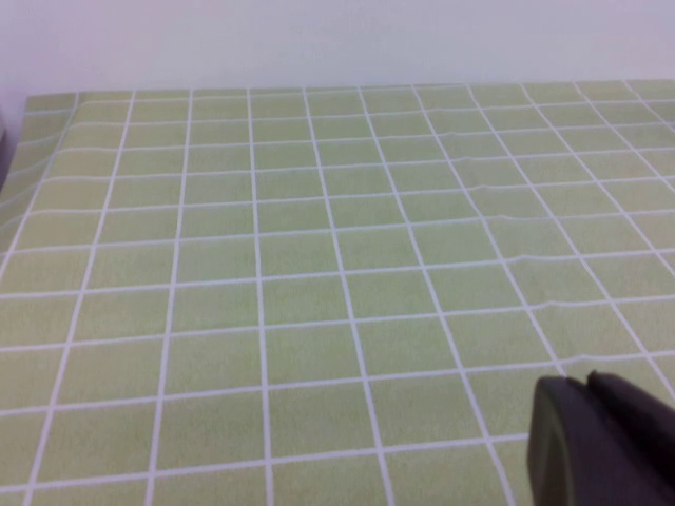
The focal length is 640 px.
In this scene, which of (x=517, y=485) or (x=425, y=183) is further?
(x=425, y=183)

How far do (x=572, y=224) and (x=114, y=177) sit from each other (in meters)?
0.353

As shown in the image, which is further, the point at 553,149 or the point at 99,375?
the point at 553,149

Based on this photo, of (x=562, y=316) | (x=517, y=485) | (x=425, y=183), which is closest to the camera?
(x=517, y=485)

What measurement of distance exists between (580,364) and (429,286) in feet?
0.334

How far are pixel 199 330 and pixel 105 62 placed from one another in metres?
0.347

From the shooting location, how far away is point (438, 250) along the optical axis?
448mm

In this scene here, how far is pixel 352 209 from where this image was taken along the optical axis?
0.484 meters

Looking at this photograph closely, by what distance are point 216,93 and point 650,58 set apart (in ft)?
1.452

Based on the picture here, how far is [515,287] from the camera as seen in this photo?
1.382 feet

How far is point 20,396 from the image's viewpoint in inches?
13.48

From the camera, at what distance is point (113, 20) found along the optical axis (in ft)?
1.912

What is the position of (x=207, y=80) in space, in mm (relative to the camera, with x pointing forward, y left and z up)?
(627, 120, 177)

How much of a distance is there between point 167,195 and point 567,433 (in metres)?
0.437

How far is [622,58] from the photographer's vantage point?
658 mm

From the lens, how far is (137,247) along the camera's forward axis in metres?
0.441

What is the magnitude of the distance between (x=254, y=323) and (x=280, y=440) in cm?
8.5

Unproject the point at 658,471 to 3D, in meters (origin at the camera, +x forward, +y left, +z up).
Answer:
(0.083, -0.043, -0.027)

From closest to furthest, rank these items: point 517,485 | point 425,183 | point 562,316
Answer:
point 517,485 < point 562,316 < point 425,183

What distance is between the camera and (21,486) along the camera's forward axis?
303 millimetres

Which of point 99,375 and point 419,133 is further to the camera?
point 419,133

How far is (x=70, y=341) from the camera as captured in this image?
1.227ft

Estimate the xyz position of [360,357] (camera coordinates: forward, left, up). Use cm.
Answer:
(36.9, -1.7, -5.6)
